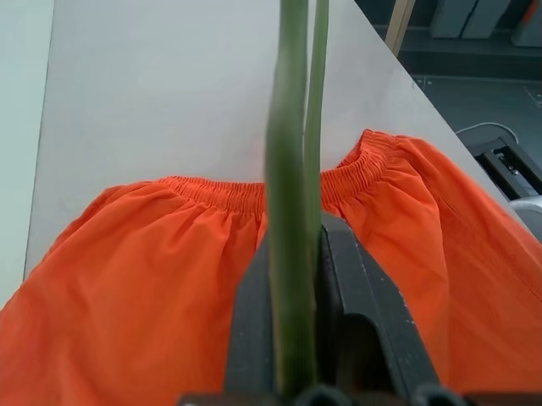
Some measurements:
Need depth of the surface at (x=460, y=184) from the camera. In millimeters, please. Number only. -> 253
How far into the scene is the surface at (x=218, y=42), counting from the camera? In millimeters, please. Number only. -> 420
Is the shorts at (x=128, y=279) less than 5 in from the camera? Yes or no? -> No.
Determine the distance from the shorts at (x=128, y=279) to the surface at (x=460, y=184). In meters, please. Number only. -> 0.248
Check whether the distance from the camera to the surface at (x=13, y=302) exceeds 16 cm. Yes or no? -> Yes.
